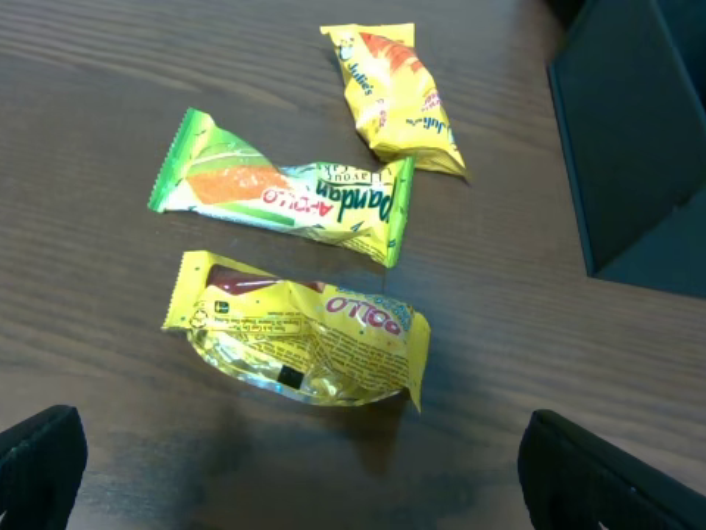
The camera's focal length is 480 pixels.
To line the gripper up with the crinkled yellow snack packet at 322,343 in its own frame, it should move 0.010 m to the right and 0.036 m down.
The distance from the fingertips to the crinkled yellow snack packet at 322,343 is 0.090 m.
